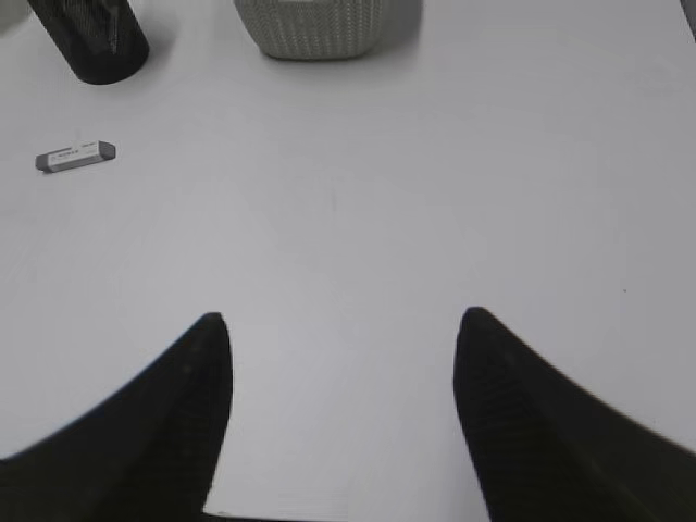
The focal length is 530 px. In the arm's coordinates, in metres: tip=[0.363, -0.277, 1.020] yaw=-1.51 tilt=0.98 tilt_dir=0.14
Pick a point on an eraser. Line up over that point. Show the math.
Eraser: pixel (76, 157)
Where the gripper would land: (386, 487)
Offset right in the picture ≈ -0.250 m
Offset up in the picture ≈ 0.263 m
Picture right, in the arm's axes = (cos(yaw), sin(yaw)) = (cos(-1.51), sin(-1.51)) = (0.061, -0.998)
Picture up, in the arm's axes = (-sin(yaw), cos(yaw)) = (0.998, 0.061)
Move = offset right × picture right + offset up × picture up = -0.250 × (0.061, -0.998) + 0.263 × (0.998, 0.061) = (0.247, 0.266) m
Target = tip + move = (0.363, -0.277) + (0.247, 0.266) = (0.610, -0.011) m
Distance to move = √(0.247² + 0.266²) = 0.363 m
Already lined up (within 0.02 m)? 0.363 ≥ 0.02, so no
